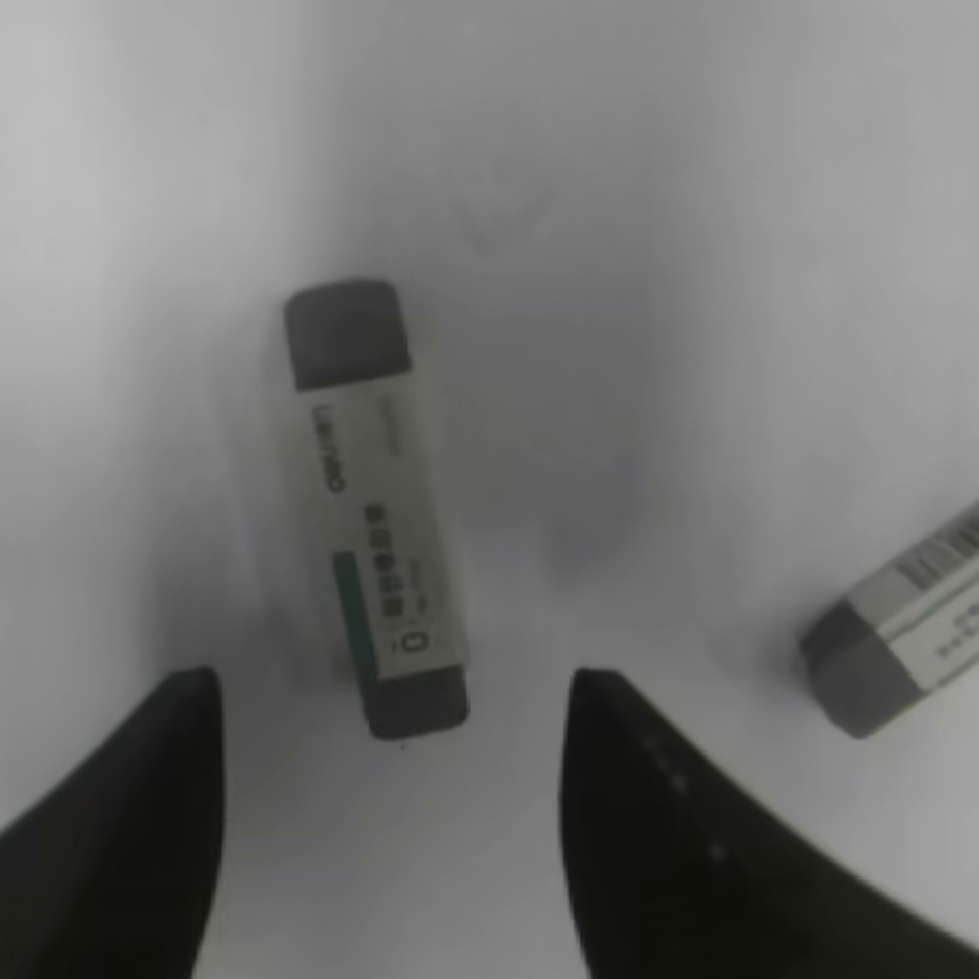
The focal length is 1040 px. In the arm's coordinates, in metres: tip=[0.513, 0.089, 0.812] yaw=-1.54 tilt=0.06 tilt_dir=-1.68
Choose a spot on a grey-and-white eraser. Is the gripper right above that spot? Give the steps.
Grey-and-white eraser: at (374, 509)
Where the gripper would land: (375, 628)
Offset right in the image ≈ 0.000 m
Offset up in the image ≈ 0.018 m
Image right, in the arm's axes = (cos(yaw), sin(yaw)) = (cos(-1.54), sin(-1.54)) = (0.031, -1.000)
Image up, in the arm's axes = (-sin(yaw), cos(yaw)) = (1.000, 0.031)
Move = offset right × image right + offset up × image up = 0.000 × (0.031, -1.000) + 0.018 × (1.000, 0.031) = (0.018, 0.001) m
New position = tip + move = (0.513, 0.089) + (0.018, 0.001) = (0.531, 0.090) m
Length of the move = √(0.018² + 0.001²) = 0.018 m
Lined up (within 0.02 m)? 0.018 < 0.02, so yes
